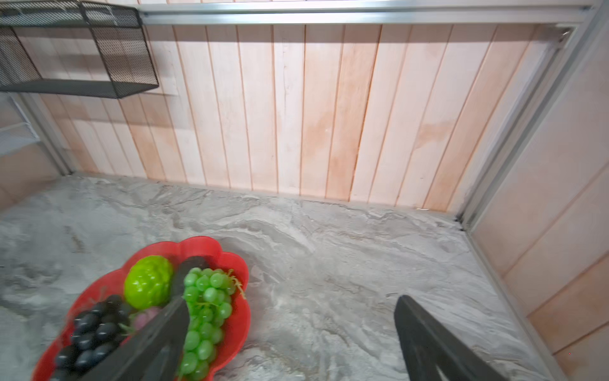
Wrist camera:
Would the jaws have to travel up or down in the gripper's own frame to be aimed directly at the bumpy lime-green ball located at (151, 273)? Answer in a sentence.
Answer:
In the end effector's frame, pointing straight at the bumpy lime-green ball located at (151, 273) requires the gripper to move down.
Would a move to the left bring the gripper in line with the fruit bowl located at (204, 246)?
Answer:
yes
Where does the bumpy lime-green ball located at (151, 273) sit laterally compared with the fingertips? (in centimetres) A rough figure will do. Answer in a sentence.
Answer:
The left/right displacement of the bumpy lime-green ball located at (151, 273) relative to the tool tip is 20 centimetres to the left.
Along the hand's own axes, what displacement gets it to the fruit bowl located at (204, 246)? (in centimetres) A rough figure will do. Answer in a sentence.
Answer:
In the gripper frame, the offset from the fingertips to the fruit bowl located at (204, 246) is 15 centimetres to the left, 18 centimetres down and 24 centimetres forward.
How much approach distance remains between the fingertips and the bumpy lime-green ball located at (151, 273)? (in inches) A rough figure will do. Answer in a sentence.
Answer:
In the gripper's forward direction, the gap from the tips to the bumpy lime-green ball located at (151, 273) measures 7 inches.
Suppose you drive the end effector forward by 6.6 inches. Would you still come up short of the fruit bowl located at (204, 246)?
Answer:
yes
